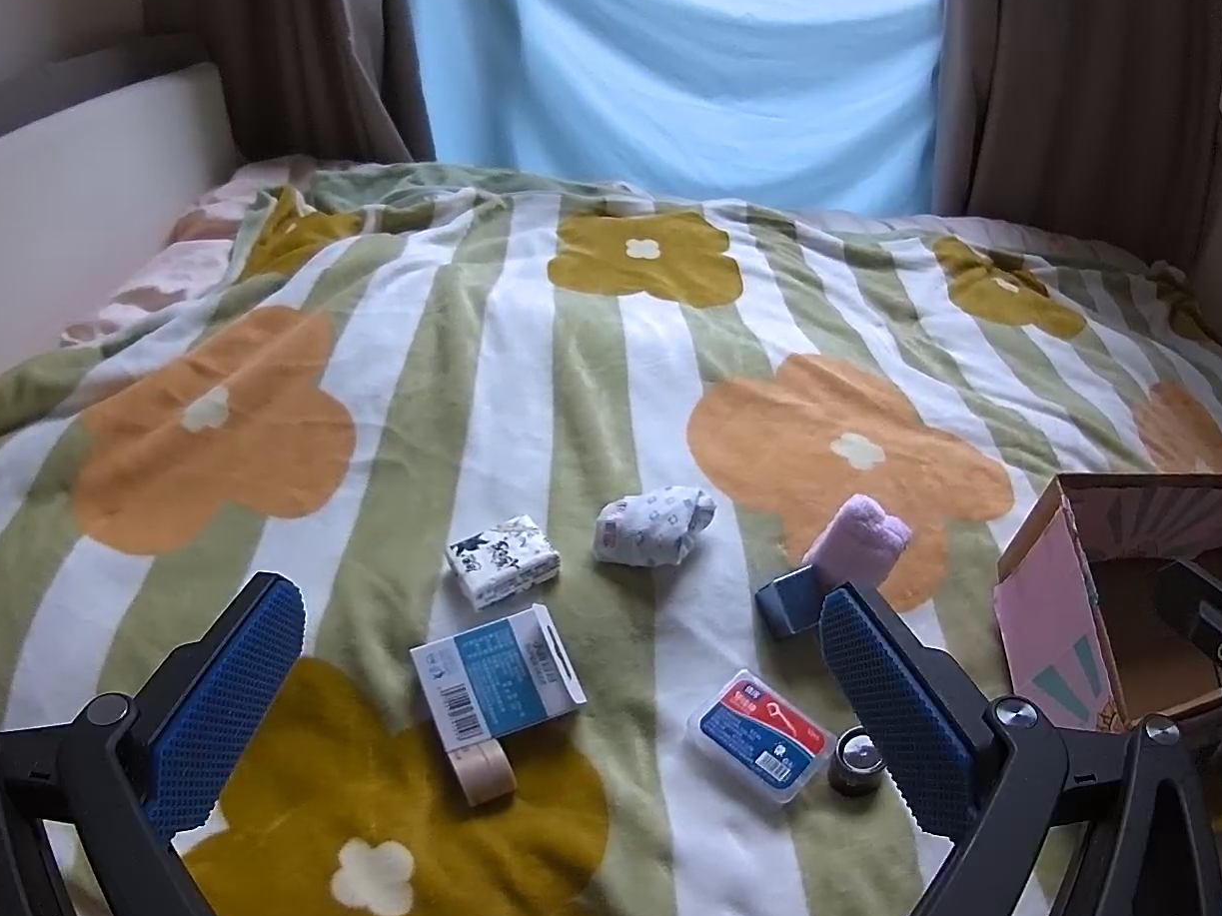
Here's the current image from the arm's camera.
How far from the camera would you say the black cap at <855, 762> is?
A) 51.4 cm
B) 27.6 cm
B
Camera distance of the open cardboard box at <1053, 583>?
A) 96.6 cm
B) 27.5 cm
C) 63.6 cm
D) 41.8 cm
B
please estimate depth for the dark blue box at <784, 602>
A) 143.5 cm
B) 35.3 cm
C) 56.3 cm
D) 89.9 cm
B
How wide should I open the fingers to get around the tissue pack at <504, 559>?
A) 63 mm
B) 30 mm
A
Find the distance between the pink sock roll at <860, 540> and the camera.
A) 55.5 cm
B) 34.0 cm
B
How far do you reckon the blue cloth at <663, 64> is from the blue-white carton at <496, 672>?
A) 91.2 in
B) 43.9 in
B
